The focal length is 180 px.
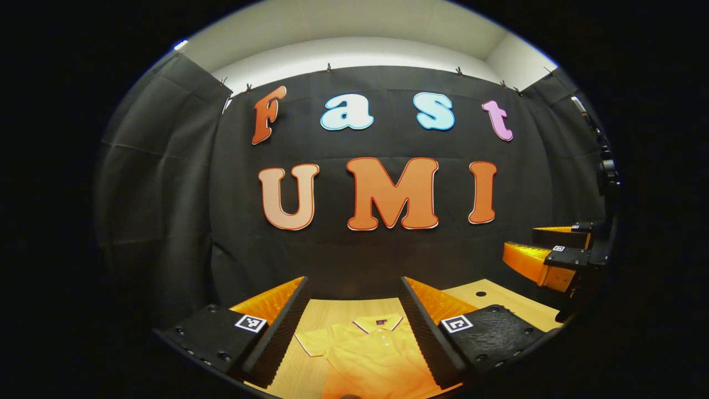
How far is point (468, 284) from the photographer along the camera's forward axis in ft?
2.224

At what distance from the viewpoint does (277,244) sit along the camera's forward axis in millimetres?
754

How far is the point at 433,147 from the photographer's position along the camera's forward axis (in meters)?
0.686

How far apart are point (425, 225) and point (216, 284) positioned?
1052mm

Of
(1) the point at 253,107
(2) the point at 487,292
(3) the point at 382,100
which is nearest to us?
(2) the point at 487,292

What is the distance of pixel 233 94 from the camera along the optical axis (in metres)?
1.039

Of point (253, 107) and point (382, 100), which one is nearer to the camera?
point (382, 100)

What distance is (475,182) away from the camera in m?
0.662

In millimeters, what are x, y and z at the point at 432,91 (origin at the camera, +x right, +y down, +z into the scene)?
(412, -664, 694)

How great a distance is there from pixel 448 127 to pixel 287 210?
2.824 ft

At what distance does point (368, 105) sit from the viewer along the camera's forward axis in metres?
0.748

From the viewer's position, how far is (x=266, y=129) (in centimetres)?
83.8

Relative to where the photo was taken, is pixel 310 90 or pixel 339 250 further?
pixel 310 90

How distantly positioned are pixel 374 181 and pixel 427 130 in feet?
1.211

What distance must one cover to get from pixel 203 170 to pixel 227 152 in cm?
18.9

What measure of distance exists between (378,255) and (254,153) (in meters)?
0.841

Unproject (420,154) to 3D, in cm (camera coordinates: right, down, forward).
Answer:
(28.1, -23.1, 69.5)

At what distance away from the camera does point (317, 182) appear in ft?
2.402

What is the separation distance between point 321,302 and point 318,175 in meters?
0.665

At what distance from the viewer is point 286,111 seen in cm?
83.1

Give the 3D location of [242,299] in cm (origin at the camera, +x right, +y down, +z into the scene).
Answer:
(-58.4, 57.6, 66.0)

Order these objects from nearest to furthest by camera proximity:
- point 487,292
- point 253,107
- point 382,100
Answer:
point 487,292, point 382,100, point 253,107

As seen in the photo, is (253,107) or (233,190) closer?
(233,190)
